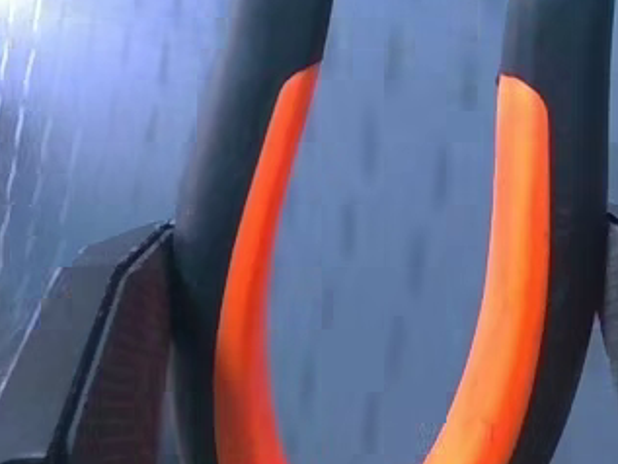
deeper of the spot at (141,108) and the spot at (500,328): the spot at (141,108)
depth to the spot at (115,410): 7.4 centimetres
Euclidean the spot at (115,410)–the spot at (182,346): 1.8 centimetres
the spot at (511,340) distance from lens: 8.8 centimetres
